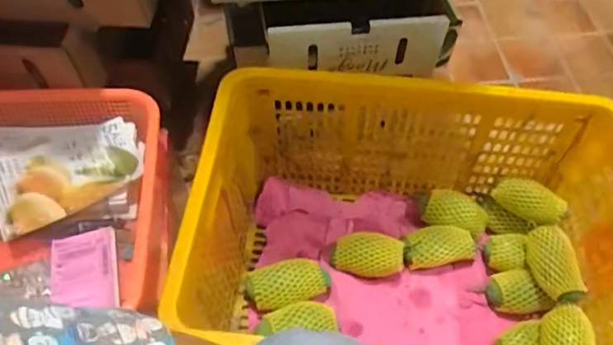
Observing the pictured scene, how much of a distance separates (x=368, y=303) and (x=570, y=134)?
0.445 metres

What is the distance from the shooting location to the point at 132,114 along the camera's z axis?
0.790m

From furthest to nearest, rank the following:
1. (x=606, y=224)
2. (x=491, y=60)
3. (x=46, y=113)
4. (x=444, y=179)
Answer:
1. (x=491, y=60)
2. (x=444, y=179)
3. (x=46, y=113)
4. (x=606, y=224)

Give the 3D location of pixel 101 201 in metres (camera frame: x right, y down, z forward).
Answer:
(-0.281, 0.042, 0.707)

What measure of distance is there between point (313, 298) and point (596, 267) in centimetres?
45.1

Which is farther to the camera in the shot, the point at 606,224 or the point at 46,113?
the point at 46,113

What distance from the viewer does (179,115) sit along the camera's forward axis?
1050 millimetres

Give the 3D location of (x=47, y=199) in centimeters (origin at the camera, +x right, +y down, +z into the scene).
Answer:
(-34.9, 3.9, 70.2)

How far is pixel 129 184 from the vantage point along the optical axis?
713mm

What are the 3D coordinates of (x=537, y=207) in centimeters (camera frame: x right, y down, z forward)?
(40.8, 6.1, 81.4)

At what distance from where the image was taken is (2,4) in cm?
67.8

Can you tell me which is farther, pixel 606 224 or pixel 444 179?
pixel 444 179

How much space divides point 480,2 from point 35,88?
3.449ft

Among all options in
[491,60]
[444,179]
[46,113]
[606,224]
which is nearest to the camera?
[606,224]

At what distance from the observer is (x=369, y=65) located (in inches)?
31.62

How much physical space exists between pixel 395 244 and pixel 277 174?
262 mm

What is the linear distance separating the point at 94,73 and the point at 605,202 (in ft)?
2.680

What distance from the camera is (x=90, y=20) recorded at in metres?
0.728

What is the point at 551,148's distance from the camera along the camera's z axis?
79.9 centimetres

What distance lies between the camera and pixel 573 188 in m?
0.796

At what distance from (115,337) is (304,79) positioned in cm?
56.7

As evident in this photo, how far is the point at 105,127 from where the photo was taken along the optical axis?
779 millimetres

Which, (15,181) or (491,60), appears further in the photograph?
(491,60)
